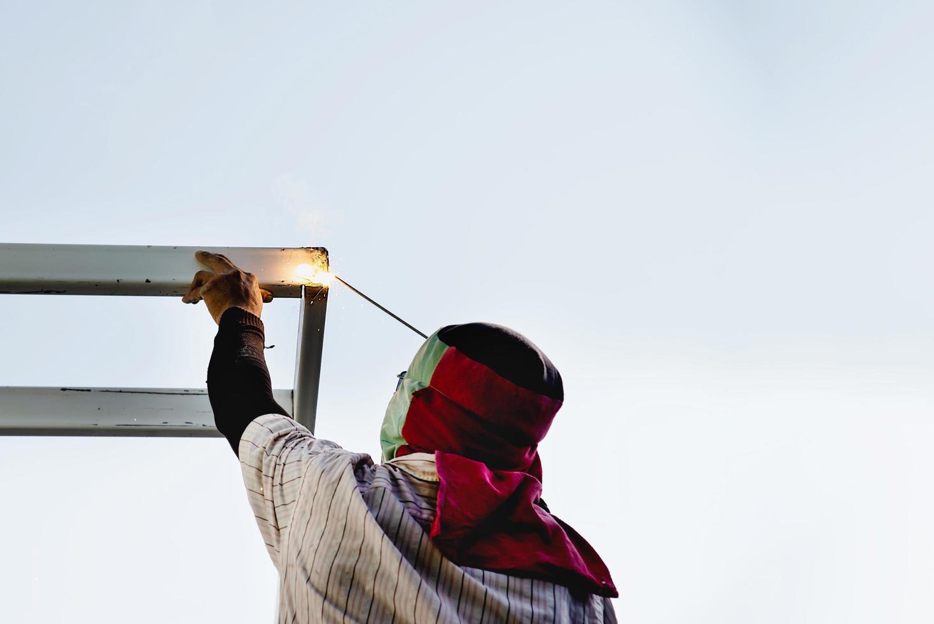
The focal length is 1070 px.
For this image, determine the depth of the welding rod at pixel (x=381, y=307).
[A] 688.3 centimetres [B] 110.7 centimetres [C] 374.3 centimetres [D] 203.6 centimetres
D
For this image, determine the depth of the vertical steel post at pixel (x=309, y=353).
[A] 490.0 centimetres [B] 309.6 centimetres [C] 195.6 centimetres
C
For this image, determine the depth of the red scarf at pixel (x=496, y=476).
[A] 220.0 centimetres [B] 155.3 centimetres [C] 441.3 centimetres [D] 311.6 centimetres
B
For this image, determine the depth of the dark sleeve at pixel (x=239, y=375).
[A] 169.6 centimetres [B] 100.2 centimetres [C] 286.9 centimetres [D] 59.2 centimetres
A
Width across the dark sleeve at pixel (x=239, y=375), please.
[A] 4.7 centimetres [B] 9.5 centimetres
B
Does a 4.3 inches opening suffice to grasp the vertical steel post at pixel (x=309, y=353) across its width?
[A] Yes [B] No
A
